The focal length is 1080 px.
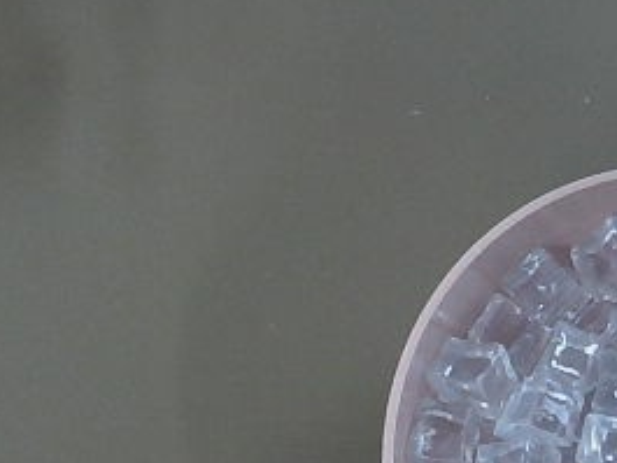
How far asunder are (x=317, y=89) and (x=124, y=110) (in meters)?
0.081

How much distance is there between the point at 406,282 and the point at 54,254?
0.469 feet

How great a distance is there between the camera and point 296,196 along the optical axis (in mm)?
458

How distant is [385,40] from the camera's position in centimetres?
47.7

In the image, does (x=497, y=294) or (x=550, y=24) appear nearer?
(x=497, y=294)

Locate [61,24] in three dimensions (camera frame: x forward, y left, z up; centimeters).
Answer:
(48.4, 10.4, 8.7)

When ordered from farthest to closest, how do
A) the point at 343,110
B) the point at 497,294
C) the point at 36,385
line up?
1. the point at 343,110
2. the point at 36,385
3. the point at 497,294

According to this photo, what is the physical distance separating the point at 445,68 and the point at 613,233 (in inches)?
5.01

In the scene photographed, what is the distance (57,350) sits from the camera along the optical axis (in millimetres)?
443

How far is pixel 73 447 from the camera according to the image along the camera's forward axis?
1.416 feet

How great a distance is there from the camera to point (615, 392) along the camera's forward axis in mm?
367

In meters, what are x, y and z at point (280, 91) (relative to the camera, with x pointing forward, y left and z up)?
(0.472, 0.011, 0.059)

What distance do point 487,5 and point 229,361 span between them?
0.631 feet

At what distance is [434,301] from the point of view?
0.345 metres

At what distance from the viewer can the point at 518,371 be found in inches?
14.64

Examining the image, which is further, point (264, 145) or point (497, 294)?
point (264, 145)

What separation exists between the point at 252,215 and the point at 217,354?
0.060 m

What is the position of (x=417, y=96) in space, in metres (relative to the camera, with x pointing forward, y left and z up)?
(0.469, -0.047, 0.058)

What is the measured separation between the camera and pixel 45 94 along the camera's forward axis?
475 millimetres

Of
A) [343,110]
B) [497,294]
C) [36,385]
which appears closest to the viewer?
[497,294]

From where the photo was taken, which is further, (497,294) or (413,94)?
(413,94)

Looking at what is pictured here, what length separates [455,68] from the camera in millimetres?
472

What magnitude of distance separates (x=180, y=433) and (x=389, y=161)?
0.142 metres
